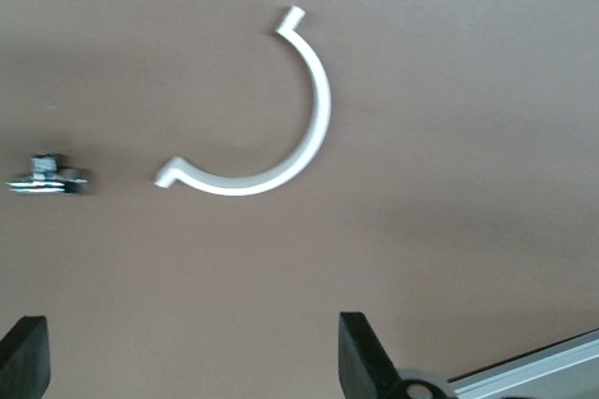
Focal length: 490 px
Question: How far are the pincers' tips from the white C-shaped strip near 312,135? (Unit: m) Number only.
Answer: 0.293

